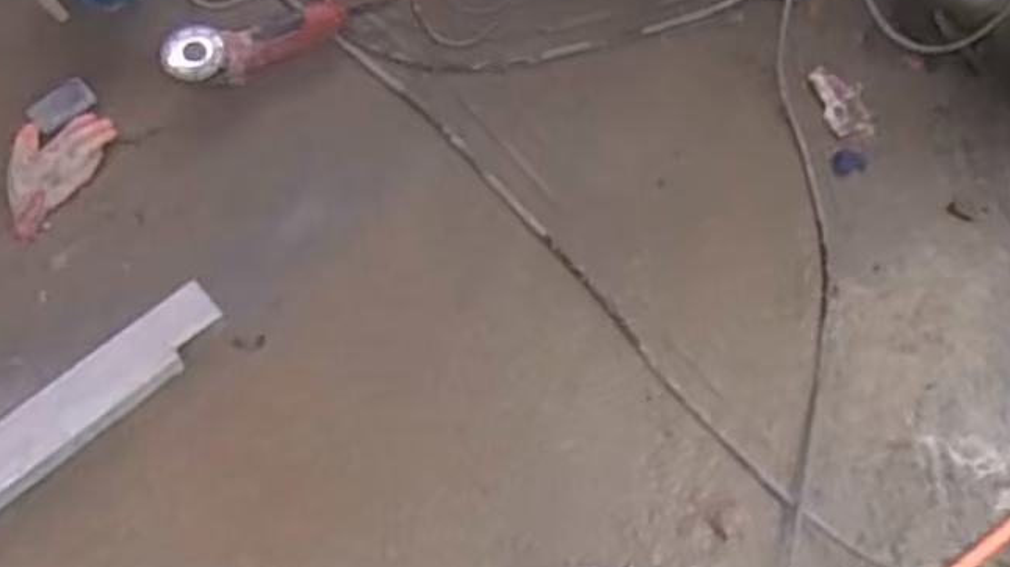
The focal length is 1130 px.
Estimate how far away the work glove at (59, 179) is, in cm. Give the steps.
Edge pixels: (11, 223), (113, 122)
True size ≈ 22.4 cm
Size in pixels = √((113 − 11)² + (223 − 122)²) = 144 px
Distance from the camera = focal length × true size ÷ size in pixels = 1130 × 22.4 ÷ 144 = 175.8 cm
